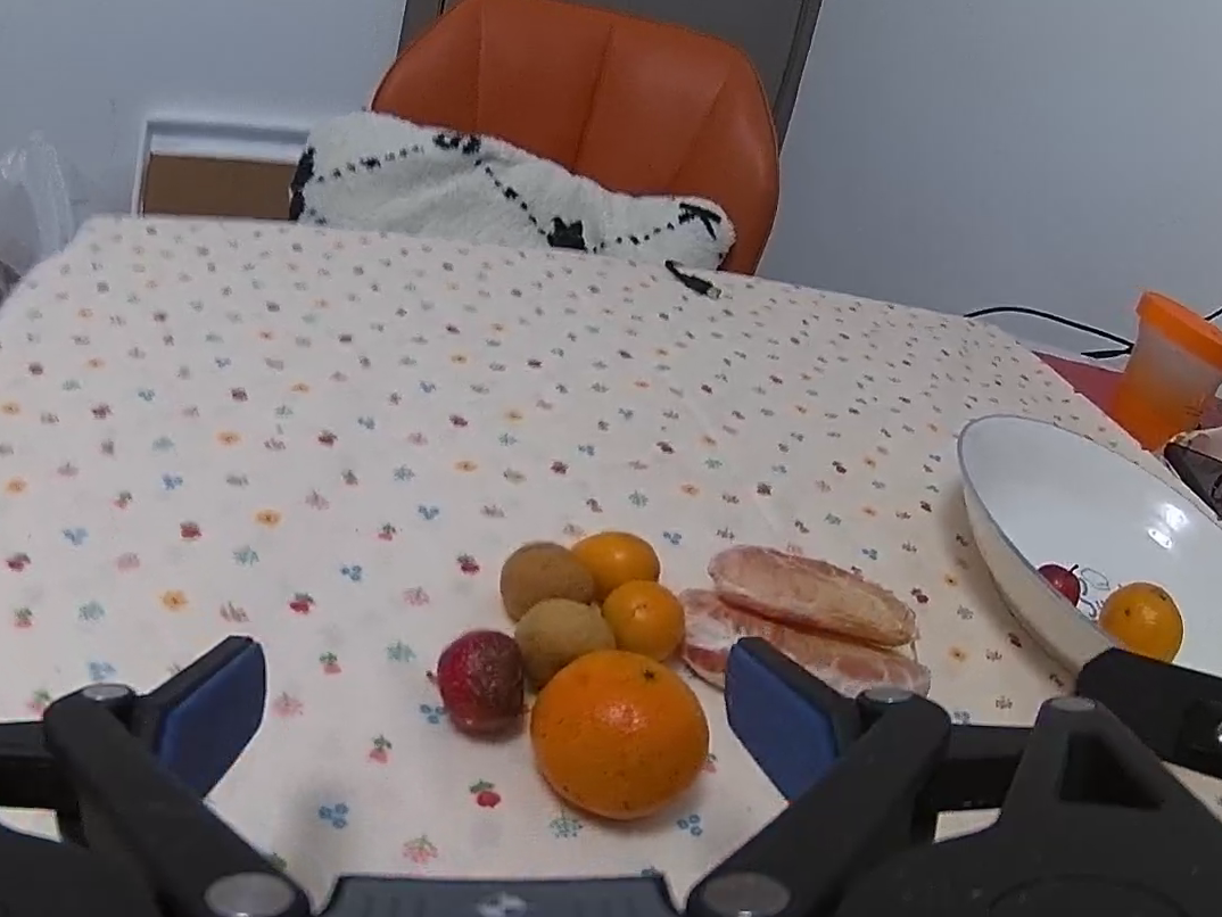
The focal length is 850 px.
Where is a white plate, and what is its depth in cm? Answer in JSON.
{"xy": [1041, 492], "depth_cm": 36.7}
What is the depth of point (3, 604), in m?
0.211
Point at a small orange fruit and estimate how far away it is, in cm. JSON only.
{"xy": [1142, 620], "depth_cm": 25.8}
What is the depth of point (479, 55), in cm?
93.4
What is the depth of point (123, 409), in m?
0.304
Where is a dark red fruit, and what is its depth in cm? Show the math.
Pixel: (479, 671)
Opposite edges: (480, 630), (480, 735)
Apparent size = 735 - 630 = 105 px
Actual size ≈ 2.7 cm
Depth = focal length · actual size / apparent size = 850 · 2.7 / 105 = 21.9 cm
